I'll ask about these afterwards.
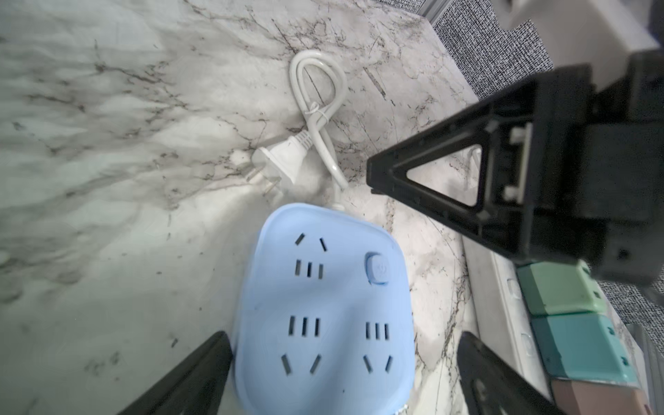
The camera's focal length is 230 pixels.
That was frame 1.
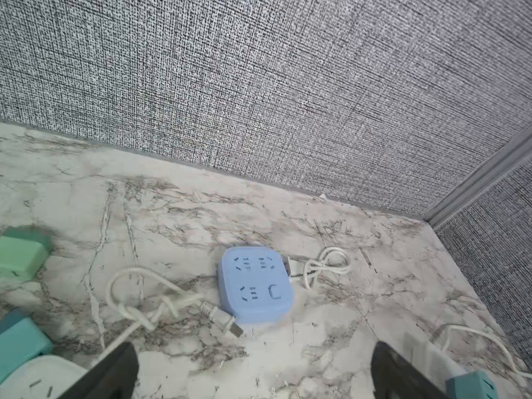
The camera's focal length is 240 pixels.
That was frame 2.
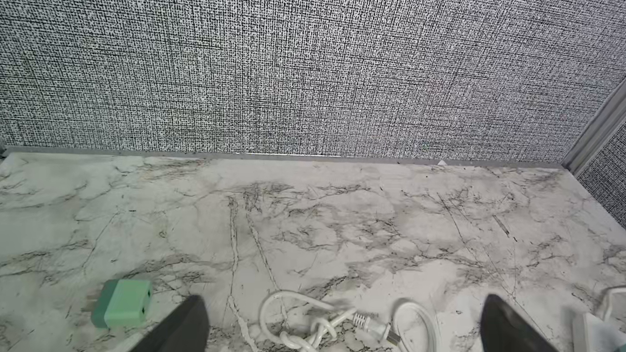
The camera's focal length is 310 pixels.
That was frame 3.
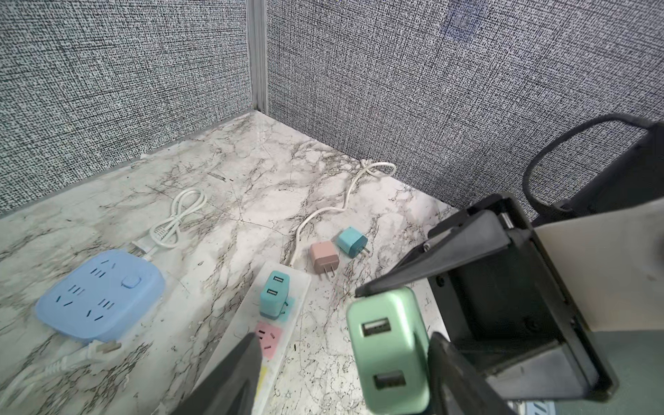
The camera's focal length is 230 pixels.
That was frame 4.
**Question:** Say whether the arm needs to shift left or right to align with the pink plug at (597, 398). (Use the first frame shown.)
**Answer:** Going by the photo, right.

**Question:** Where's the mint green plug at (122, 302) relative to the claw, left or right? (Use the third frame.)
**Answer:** Should be left.

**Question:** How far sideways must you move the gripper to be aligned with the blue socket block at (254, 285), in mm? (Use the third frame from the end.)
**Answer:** 8 millimeters right, more or less.

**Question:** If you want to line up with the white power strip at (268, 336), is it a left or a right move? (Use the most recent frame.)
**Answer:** Left for the white power strip at (268, 336).

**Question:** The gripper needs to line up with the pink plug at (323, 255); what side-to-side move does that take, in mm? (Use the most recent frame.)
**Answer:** Close to 26 millimeters left.

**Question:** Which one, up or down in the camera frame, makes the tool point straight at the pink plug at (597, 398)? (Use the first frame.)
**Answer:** Down, in its own frame.

